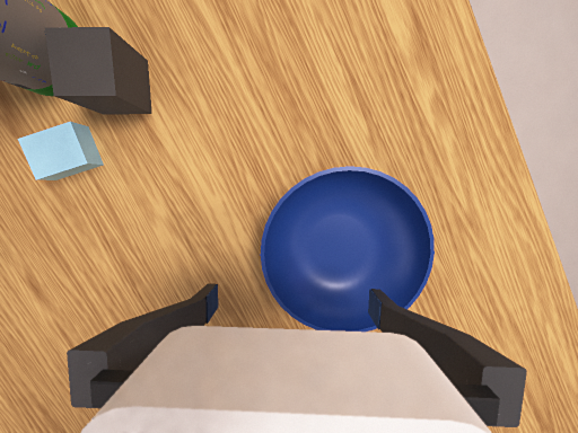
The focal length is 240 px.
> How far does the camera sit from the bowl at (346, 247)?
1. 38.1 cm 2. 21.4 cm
2.
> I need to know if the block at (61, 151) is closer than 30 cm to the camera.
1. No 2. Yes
2.
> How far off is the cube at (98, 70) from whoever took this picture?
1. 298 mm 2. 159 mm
2.
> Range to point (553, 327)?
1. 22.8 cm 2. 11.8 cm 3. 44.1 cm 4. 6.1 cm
1.
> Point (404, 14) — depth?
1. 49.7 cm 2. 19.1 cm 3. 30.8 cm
2.
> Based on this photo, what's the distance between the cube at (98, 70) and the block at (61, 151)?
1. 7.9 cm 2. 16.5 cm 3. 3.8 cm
1.
